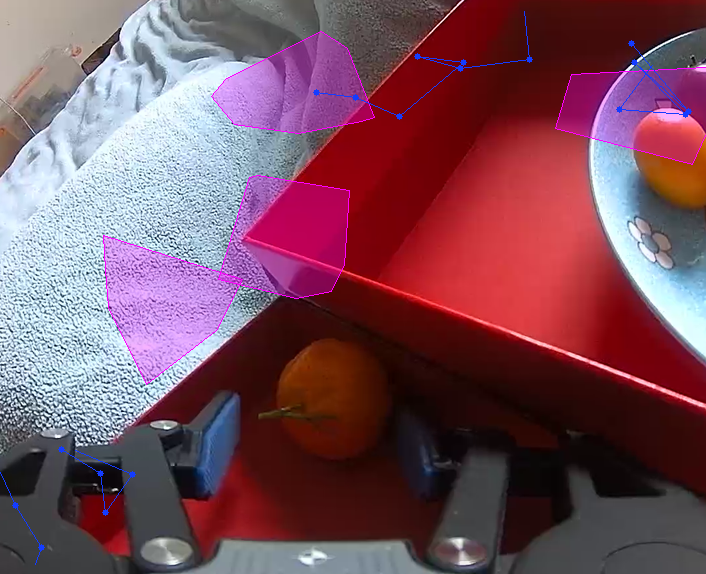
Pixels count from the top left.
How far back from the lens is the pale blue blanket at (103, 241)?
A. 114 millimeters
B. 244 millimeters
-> B
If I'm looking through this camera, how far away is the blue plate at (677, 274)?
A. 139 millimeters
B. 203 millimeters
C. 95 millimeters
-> A
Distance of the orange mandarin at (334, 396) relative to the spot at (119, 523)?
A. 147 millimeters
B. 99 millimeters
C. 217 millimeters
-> B
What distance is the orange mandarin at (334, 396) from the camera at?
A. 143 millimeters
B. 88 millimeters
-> A
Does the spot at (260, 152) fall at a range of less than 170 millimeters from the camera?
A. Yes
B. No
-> B
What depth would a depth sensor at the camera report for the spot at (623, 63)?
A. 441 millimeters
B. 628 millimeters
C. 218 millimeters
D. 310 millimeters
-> C
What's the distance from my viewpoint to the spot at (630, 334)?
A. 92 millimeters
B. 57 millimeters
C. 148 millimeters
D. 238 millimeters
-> C
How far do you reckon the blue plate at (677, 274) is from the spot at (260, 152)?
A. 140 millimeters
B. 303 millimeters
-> B
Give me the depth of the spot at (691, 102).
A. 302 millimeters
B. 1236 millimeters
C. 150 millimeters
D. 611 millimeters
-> C
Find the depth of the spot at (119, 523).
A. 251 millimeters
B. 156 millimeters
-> B
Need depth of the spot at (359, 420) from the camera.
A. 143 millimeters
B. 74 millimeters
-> A
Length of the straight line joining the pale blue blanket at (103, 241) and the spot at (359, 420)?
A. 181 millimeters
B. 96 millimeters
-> A
